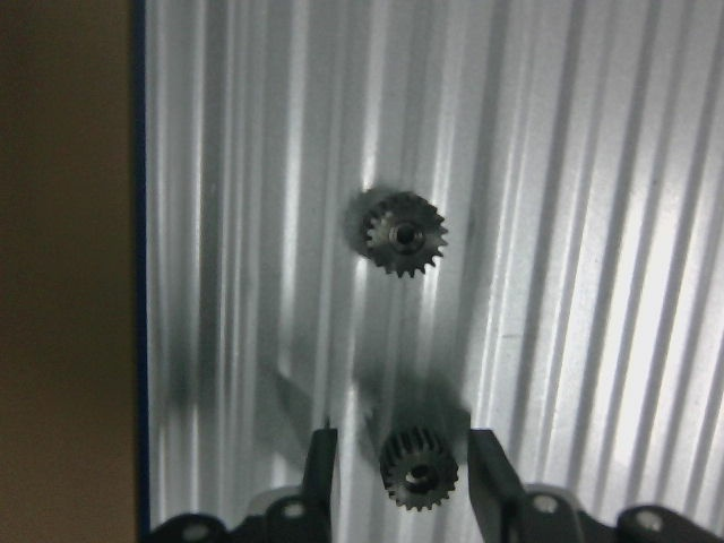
Prompt: Say the depth of point (520, 436).
Response: approximately 0.164m

Prompt: Say the depth of point (365, 434).
Response: approximately 0.161m

Prompt: Say the depth of point (43, 33).
Response: approximately 0.134m

Prompt: Say the depth of point (454, 24).
Response: approximately 0.138m

Prompt: Say the depth of point (257, 267).
Response: approximately 0.149m

